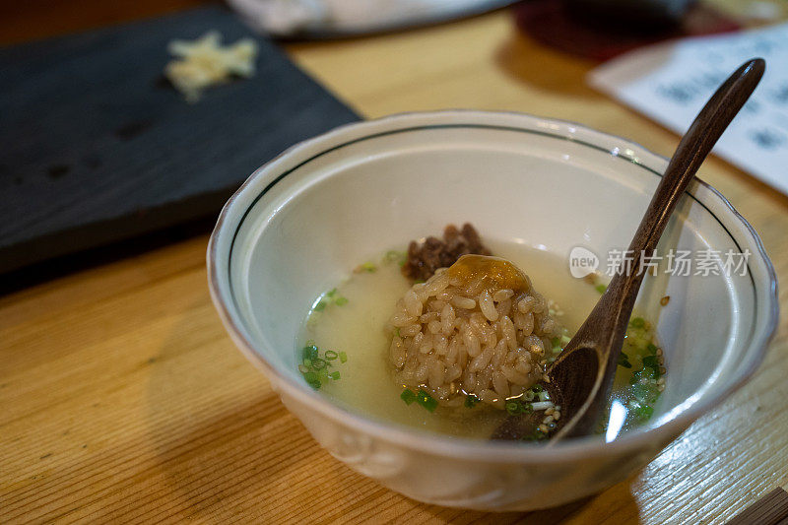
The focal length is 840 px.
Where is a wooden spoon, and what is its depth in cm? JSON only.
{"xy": [620, 297], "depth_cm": 20.2}
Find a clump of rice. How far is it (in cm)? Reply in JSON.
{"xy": [470, 338], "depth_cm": 20.2}
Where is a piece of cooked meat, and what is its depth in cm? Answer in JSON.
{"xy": [441, 251], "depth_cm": 24.1}
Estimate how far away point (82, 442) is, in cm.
21.1
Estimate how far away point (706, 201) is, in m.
0.208
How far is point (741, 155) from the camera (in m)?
0.312
